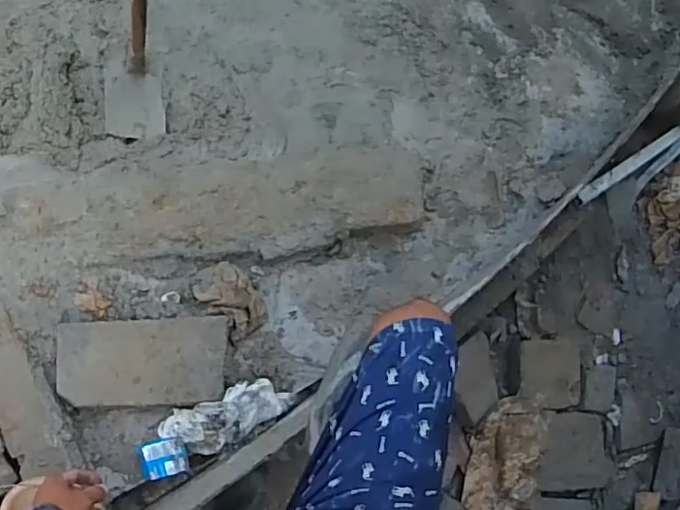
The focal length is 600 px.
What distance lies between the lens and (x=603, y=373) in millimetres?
1604

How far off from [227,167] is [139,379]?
1.895ft

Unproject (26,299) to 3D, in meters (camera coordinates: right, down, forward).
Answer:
(-0.766, 0.115, 1.326)

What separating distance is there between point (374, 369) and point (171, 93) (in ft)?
3.93

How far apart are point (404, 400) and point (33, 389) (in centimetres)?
101.3

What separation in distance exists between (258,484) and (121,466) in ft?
1.16

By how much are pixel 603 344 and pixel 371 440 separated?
4.209 feet

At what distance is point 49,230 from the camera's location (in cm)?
133.6

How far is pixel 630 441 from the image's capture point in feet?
5.04

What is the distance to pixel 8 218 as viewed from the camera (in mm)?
1319

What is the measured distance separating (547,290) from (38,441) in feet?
4.56

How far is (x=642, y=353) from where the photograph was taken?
162.9cm

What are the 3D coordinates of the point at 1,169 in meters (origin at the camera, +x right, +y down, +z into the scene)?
(-0.877, -0.231, 1.377)

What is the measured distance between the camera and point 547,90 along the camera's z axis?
186.9cm

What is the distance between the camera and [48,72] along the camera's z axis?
1.42 meters

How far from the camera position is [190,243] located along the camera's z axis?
1427 millimetres

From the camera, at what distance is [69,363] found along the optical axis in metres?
1.28

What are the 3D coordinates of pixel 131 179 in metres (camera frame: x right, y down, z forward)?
(-0.509, -0.188, 1.401)
